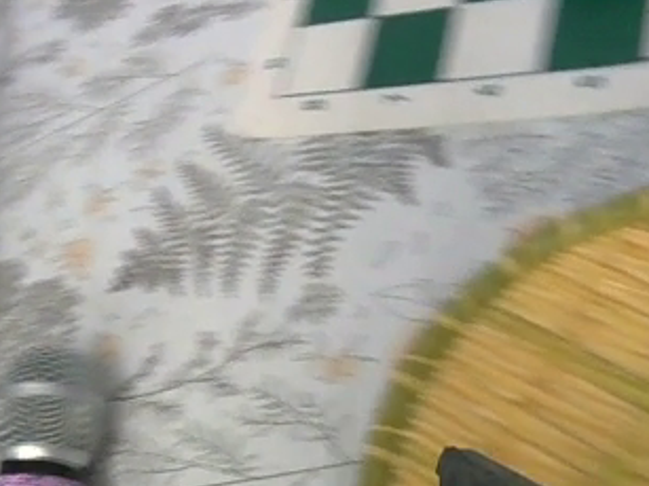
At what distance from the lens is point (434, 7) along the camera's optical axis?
1.324 ft

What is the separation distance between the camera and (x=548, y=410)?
0.257 m

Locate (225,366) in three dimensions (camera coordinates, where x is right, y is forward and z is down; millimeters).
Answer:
(-41, 364, 50)

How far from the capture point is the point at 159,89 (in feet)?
1.495

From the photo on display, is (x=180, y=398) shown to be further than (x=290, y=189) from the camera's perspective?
No

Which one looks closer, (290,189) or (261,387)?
(261,387)

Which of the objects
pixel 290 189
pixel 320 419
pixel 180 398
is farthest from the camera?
pixel 290 189

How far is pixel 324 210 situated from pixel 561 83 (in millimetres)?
98

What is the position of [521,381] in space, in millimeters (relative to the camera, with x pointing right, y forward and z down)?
(53, 262, 39)

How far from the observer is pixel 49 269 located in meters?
0.430

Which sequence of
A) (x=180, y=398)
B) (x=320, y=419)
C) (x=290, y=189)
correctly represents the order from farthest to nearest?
1. (x=290, y=189)
2. (x=180, y=398)
3. (x=320, y=419)

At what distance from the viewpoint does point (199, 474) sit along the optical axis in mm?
345

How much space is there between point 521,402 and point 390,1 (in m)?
0.216

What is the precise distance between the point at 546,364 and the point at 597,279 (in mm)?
27

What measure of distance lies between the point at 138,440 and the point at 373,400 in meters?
0.101

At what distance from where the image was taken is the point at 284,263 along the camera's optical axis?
0.376m

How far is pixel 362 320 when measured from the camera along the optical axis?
34.9cm

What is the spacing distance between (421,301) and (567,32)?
11.6 cm

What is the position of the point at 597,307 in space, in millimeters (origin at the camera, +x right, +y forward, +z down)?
(73, 264, 19)

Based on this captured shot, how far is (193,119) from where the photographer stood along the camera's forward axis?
0.435 m

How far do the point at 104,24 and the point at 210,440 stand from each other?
0.844 ft

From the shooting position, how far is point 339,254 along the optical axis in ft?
1.205
